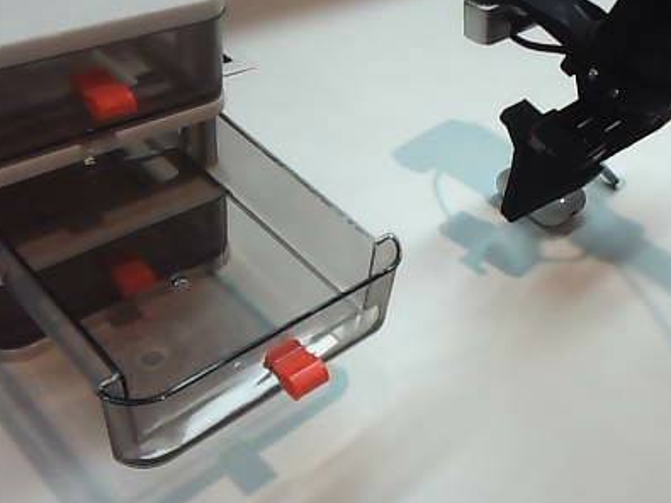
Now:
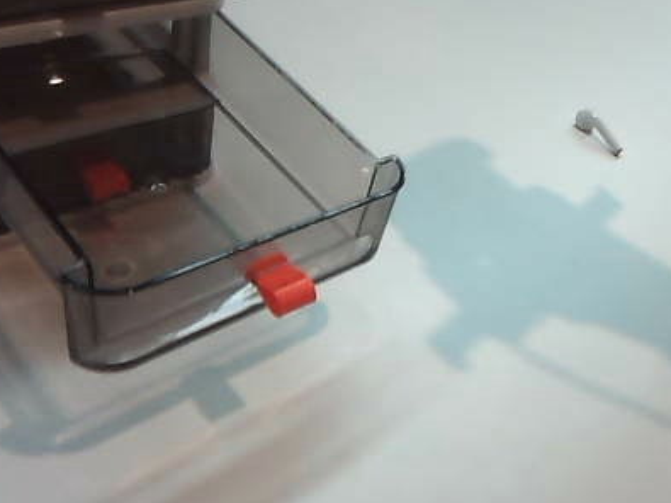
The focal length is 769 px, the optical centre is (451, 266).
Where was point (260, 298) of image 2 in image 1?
[279, 381]
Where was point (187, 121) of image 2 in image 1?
[203, 211]
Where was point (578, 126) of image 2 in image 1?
hidden
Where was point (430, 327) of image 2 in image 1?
[446, 380]
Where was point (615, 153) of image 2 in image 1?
[613, 186]
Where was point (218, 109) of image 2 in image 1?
[229, 199]
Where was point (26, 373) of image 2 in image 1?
[77, 466]
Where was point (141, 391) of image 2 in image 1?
[182, 472]
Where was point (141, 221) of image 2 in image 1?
[170, 308]
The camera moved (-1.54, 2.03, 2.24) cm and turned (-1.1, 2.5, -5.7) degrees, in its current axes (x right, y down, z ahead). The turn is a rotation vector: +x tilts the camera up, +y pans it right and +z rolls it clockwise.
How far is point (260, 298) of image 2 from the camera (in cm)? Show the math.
In image 1: (279, 381)
Lens distortion: small
Without the rotation = (279, 381) rotated by (1.1, -2.5, 5.7) degrees = (234, 348)
Disparity in y = 348 - 298 = 50 px
Pixels from centre = 348 - 266 = 82 px
Depth = (focal length * move down - pixels from centre * move ahead) / disparity = (769 * 2.03 - 82 * 2.24) / 50 = (1561.07 - 183.68) / 50 = 1377.39 / 50 = 27.5 cm
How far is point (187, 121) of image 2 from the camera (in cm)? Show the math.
In image 1: (203, 211)
Lens distortion: small
Without the rotation = (203, 211) rotated by (1.1, -2.5, 5.7) degrees = (173, 169)
Disparity in y = 169 - 121 = 48 px
Pixels from centre = 169 - 266 = -97 px
Depth = (focal length * move down - pixels from centre * move ahead) / disparity = (769 * 2.03 - (-97) * 2.24) / 48 = (1561.07 - (-217.28)) / 48 = 1778.35 / 48 = 37.0 cm
